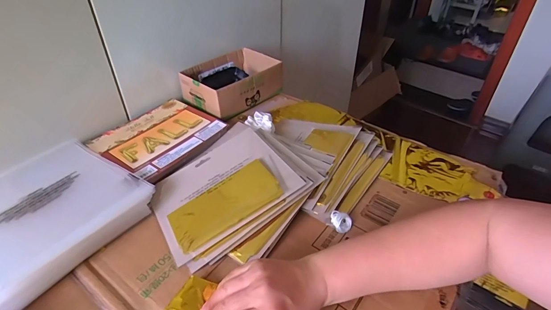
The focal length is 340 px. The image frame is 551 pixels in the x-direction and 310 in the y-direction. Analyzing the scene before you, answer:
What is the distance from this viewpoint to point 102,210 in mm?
461

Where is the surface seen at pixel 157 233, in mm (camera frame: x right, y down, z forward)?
(-162, 107, 464)

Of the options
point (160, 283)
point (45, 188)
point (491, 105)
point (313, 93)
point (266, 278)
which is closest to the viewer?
point (266, 278)

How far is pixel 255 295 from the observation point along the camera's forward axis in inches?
12.86

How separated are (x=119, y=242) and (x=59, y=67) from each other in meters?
0.341

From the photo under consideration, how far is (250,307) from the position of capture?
12.72 inches

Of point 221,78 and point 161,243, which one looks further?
point 221,78

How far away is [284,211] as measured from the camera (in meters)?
0.451

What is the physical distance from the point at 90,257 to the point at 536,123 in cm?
212.7

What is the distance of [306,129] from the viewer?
24.26 inches

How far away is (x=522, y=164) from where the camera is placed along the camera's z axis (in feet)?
6.037

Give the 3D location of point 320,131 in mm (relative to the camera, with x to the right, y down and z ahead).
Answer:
(81, -43, 602)

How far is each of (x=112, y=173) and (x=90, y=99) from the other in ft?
0.638

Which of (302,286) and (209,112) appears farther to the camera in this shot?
(209,112)

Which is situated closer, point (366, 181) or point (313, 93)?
point (366, 181)

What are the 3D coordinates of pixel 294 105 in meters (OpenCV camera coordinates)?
(0.041, -0.107, 0.727)

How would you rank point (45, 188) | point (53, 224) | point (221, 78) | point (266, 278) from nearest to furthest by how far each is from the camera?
point (266, 278) → point (53, 224) → point (45, 188) → point (221, 78)

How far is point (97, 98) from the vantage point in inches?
24.92

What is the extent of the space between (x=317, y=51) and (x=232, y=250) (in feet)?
4.571

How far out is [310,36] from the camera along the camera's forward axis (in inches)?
61.83

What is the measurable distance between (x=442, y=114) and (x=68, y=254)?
2553 millimetres

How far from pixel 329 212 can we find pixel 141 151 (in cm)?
33.3

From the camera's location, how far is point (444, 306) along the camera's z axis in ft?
1.286
